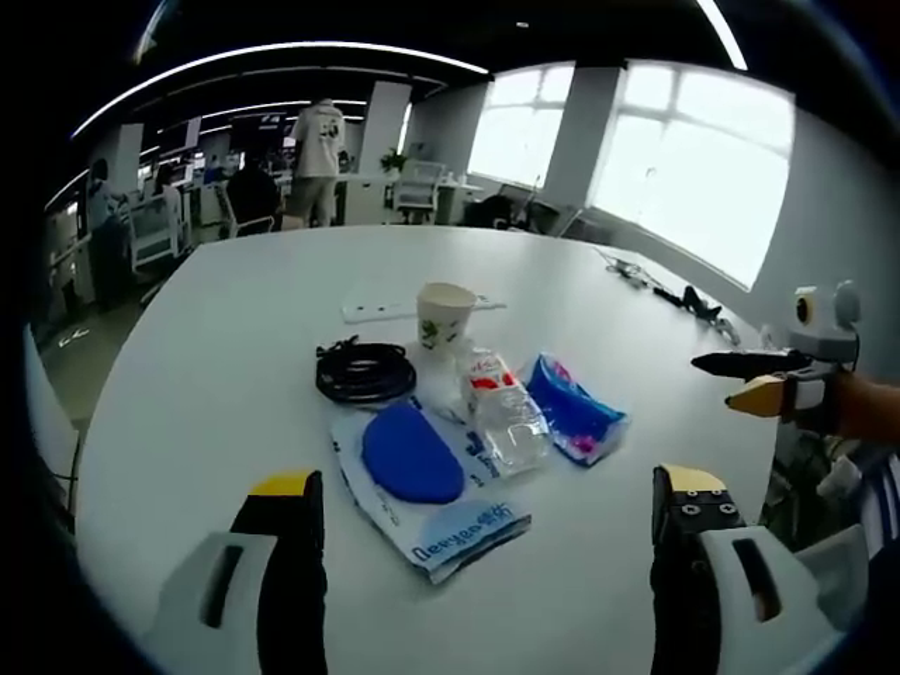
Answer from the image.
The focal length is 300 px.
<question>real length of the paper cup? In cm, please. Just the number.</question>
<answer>8.7</answer>
